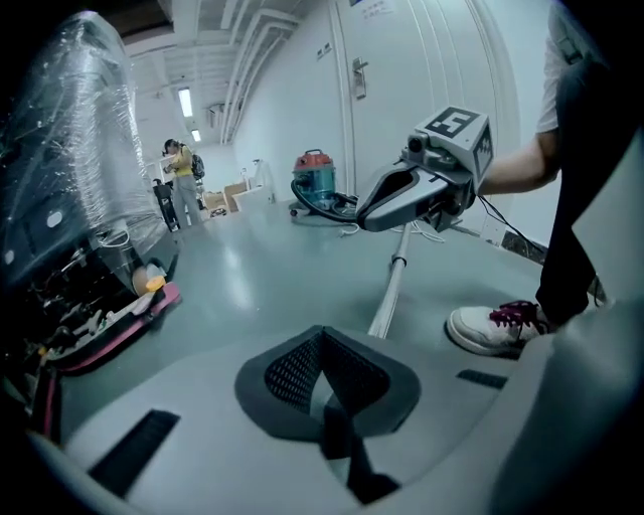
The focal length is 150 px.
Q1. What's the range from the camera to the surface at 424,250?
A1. 21.7 inches

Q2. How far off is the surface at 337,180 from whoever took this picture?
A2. 52.5 inches

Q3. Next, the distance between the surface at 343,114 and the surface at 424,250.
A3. 46.5 inches

